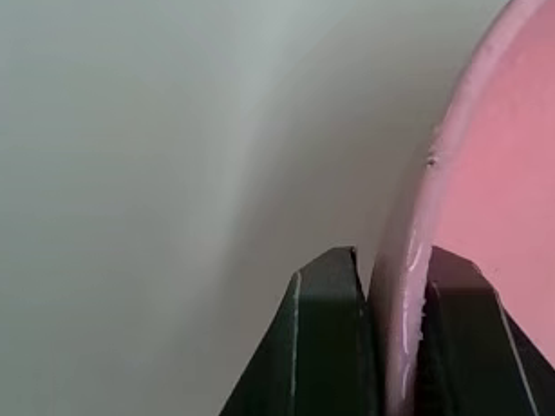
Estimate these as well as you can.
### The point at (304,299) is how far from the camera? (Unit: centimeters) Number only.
7.1

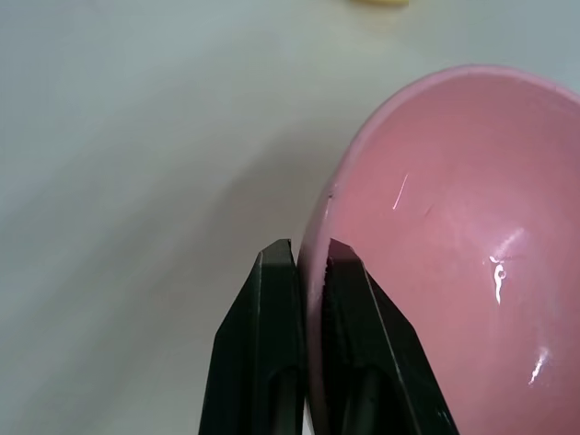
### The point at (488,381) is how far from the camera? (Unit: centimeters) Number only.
14.2

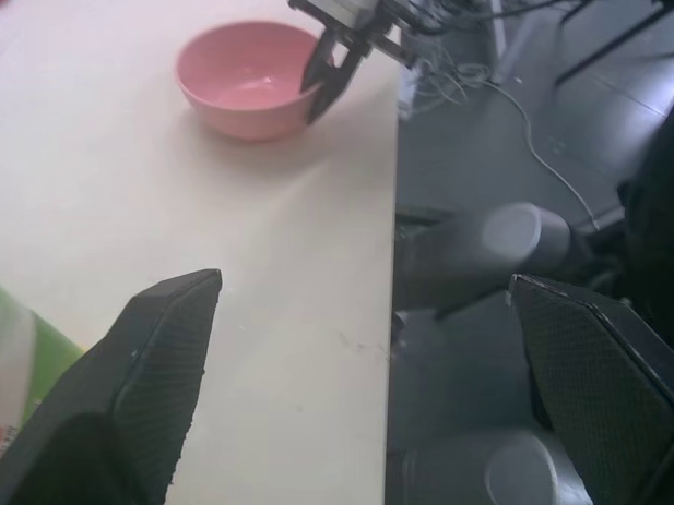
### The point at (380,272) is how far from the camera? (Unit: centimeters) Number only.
32.3

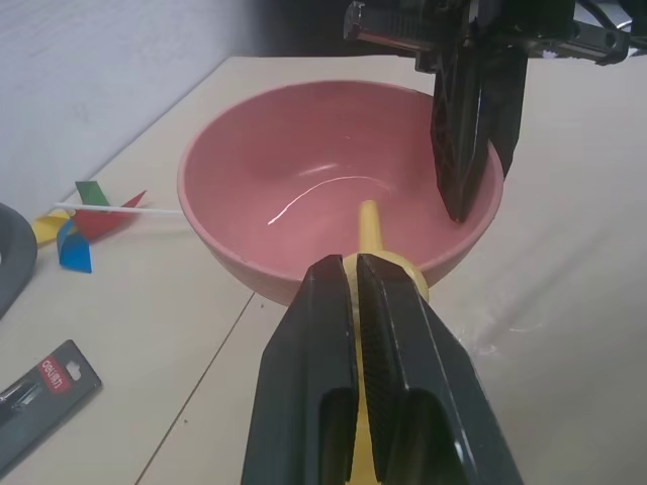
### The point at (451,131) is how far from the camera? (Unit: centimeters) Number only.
15.9

